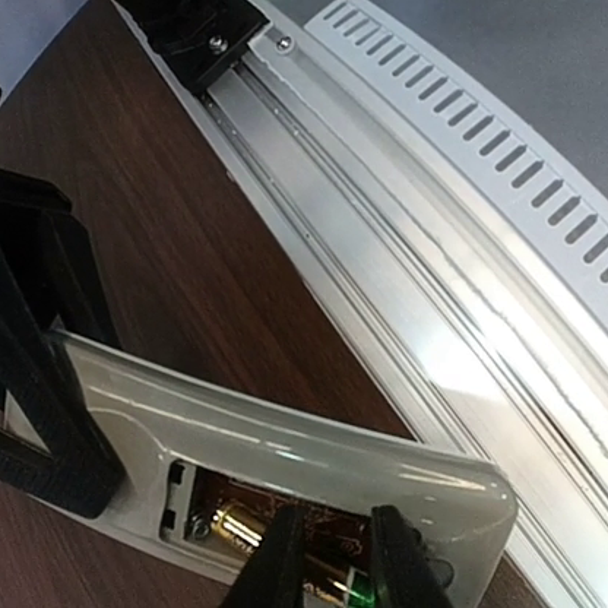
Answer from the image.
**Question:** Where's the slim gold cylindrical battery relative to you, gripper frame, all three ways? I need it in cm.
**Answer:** 0.0 cm to the left, 1.0 cm down, 0.8 cm back.

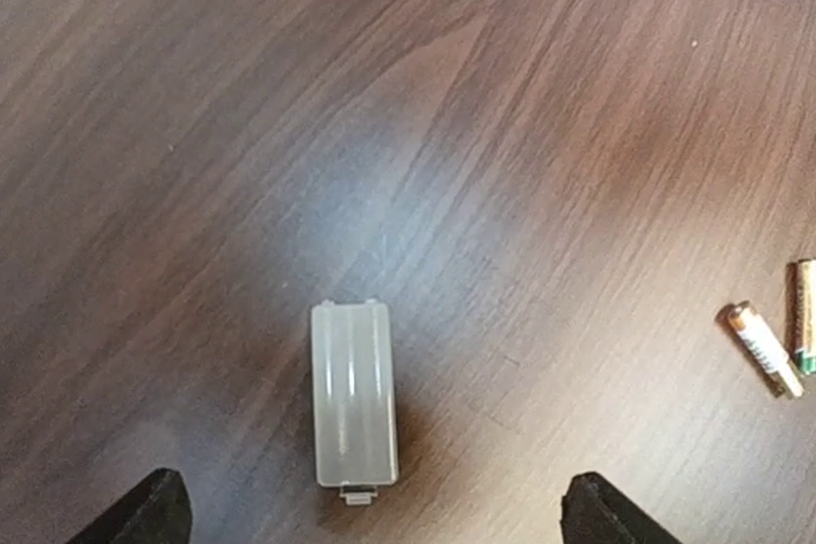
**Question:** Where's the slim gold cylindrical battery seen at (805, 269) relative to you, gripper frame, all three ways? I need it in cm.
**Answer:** 16.4 cm to the right, 0.5 cm up, 7.8 cm forward.

